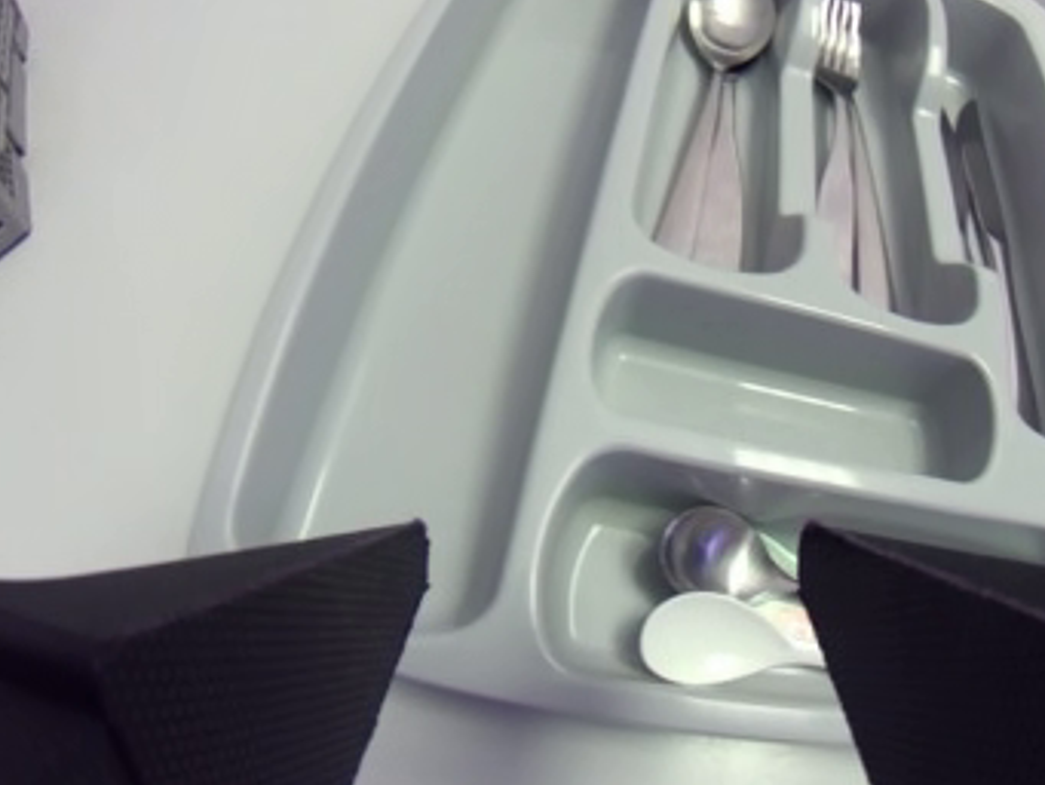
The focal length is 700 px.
Operator: Looking at the spoon located at (715,553), how wide is it? A rough figure will do. Don't use digits.
Robot: One inch.
